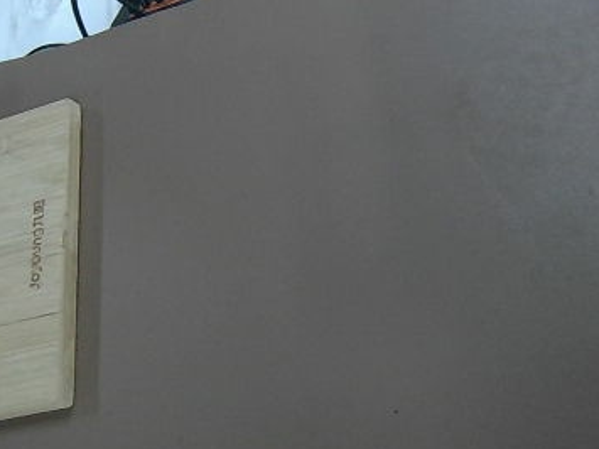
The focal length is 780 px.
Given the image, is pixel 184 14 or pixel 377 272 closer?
pixel 377 272

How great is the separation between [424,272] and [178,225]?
186 mm

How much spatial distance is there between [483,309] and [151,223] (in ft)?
0.821

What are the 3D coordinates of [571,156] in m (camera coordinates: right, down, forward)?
(0.164, -0.041, 0.463)

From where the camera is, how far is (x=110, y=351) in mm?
550

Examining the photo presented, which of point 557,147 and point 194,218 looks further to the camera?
point 194,218

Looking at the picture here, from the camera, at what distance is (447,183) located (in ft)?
1.606

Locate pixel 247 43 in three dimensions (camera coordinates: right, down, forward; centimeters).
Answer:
(-3.9, -13.7, 59.1)

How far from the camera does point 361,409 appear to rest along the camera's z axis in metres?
0.465

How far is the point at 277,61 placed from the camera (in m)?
0.575

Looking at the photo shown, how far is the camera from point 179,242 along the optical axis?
0.557 metres

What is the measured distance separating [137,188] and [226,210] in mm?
81

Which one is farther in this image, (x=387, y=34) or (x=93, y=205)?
(x=93, y=205)

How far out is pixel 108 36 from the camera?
650mm

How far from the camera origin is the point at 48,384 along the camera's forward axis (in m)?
0.542

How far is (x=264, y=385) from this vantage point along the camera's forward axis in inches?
19.51

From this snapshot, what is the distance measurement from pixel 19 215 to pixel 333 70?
261mm

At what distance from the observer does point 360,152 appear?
522 mm

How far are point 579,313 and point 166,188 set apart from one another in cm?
30.3

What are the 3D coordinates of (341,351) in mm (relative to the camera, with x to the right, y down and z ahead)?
(26, 79, 482)

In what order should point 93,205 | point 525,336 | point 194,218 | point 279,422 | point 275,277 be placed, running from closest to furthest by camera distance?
point 525,336 → point 279,422 → point 275,277 → point 194,218 → point 93,205

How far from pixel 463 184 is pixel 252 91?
0.588 ft

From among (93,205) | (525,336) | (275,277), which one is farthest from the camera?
(93,205)
